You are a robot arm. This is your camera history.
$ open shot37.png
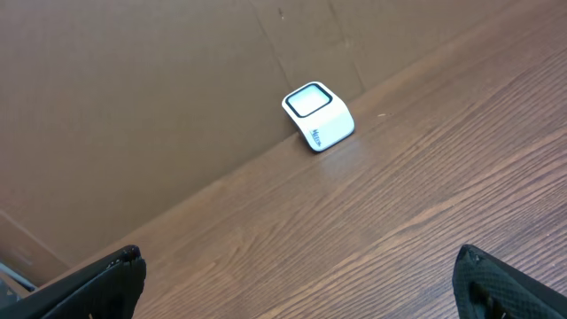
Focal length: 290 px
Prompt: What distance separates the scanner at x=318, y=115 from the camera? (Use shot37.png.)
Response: approximately 19.6 in

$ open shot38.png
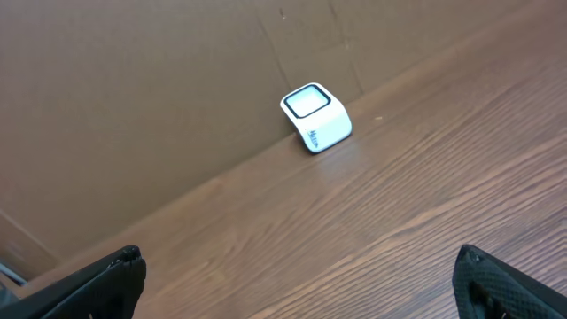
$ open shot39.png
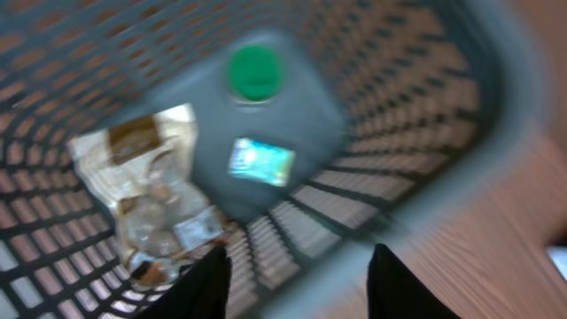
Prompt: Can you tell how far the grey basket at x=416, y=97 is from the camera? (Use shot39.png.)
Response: approximately 11.5 in

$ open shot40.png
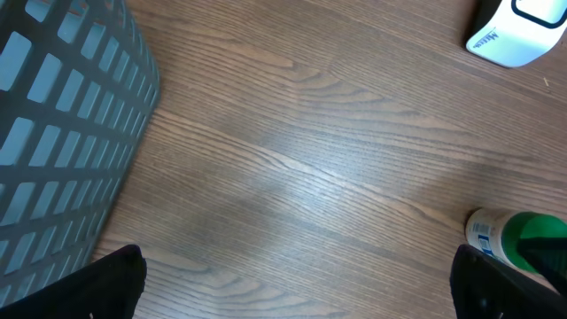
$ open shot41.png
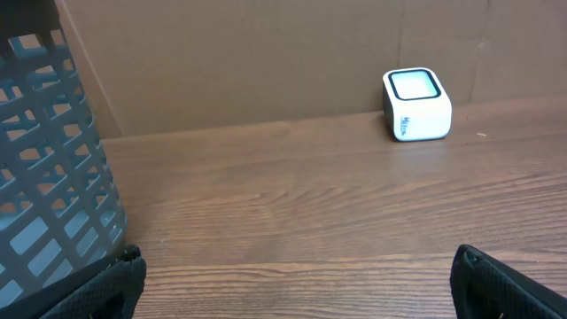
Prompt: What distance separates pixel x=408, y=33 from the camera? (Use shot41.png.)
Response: approximately 20.8 in

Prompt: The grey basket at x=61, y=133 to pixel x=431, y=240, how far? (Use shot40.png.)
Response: approximately 16.3 in

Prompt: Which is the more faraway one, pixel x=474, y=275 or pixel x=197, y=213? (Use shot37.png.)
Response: pixel x=197, y=213

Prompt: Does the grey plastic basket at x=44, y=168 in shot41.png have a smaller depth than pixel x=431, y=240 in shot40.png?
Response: yes

